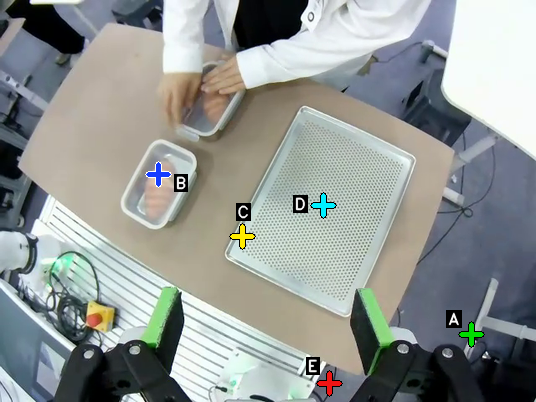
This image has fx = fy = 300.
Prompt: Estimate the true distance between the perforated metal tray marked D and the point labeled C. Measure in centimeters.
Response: 19.3 centimeters

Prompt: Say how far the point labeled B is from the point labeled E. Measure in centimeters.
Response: 139.8 centimeters

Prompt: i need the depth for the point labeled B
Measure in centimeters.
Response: 68.0 centimeters

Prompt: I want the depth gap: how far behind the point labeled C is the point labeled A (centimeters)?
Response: 69.5 centimeters

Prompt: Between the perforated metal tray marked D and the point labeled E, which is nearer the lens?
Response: The perforated metal tray marked D

